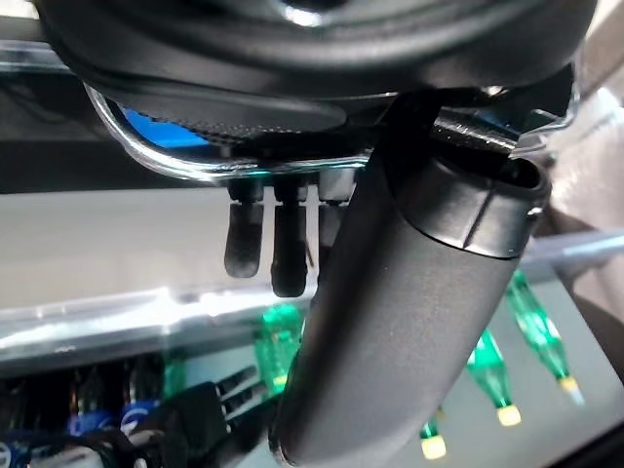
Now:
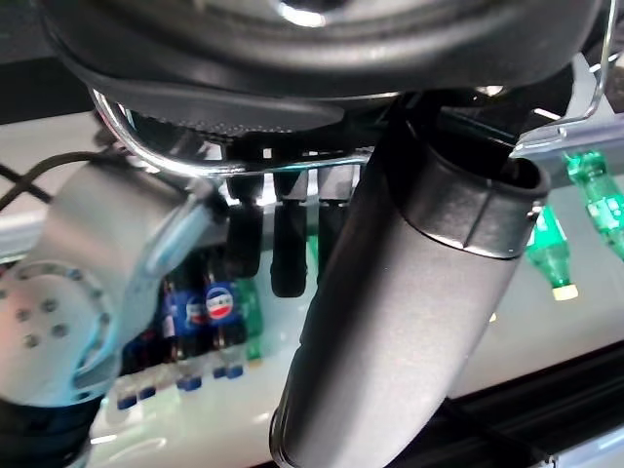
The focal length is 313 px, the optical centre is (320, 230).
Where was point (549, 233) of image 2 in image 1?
[487, 352]
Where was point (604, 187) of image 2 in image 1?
[528, 302]
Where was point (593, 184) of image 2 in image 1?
[518, 297]
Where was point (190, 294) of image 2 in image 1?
[103, 417]
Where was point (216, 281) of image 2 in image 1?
[137, 399]
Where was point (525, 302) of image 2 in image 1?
[471, 416]
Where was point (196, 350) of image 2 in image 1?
out of view
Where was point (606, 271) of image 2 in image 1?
[541, 381]
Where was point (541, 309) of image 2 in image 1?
[487, 424]
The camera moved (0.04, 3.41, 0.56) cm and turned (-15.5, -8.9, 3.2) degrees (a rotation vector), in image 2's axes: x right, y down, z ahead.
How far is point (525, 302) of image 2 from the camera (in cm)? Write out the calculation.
Match in image 1: (471, 416)
Lens distortion: small
With the camera's turn undone = (471, 416) rotated by (15.5, 8.9, -3.2) degrees = (522, 317)
Disparity in y = 317 - 302 = 15 px
Pixels from centre = 317 - 230 = 87 px
Depth = (focal length * move down - pixels from centre * move ahead) / disparity = (313 * 3.41 - 87 * 0.56) / 15 = (1067.33 - 48.72) / 15 = 1018.61 / 15 = 67.9 cm
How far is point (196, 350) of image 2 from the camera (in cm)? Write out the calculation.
Match in image 1: out of view, so can't triangulate
Depth by eye: about 54.2 cm
